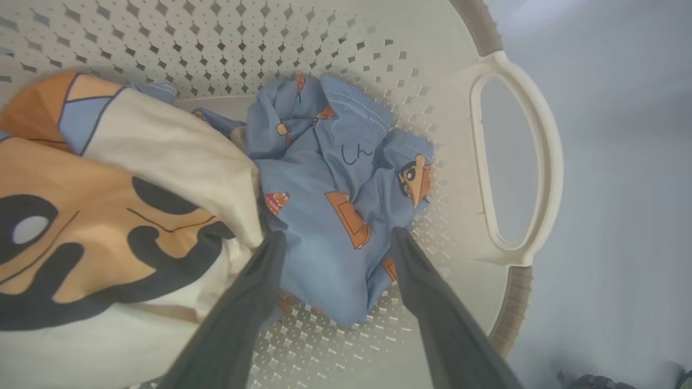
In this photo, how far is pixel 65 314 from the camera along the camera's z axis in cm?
10.8

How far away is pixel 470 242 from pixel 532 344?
30.8cm

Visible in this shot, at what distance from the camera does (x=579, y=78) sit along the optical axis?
1.332 feet

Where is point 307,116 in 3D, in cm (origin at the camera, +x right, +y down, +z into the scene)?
(-2.8, -6.7, 19.2)

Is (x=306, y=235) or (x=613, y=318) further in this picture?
(x=613, y=318)

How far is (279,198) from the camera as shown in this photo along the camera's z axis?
15.6 cm

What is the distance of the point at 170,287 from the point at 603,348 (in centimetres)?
62.5

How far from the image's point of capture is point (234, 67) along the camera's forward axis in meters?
0.175

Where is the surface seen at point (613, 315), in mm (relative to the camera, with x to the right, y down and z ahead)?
(460, 184, 432)

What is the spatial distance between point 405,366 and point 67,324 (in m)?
0.169

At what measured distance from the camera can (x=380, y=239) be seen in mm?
190

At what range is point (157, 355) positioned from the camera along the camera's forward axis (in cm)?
13.3

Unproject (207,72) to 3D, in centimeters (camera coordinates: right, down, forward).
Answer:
(-9.2, -9.0, 17.2)

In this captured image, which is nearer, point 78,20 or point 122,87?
point 78,20

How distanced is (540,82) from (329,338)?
441 mm

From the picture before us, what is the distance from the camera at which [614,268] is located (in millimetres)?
434

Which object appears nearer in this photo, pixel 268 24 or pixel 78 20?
pixel 78 20

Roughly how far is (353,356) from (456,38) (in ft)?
0.641

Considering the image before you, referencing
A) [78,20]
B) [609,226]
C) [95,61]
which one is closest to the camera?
[78,20]

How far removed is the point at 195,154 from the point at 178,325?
0.092 m

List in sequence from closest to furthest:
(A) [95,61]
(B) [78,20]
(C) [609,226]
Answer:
1. (B) [78,20]
2. (A) [95,61]
3. (C) [609,226]

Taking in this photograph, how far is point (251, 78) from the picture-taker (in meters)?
0.188

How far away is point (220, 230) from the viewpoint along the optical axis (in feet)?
0.463
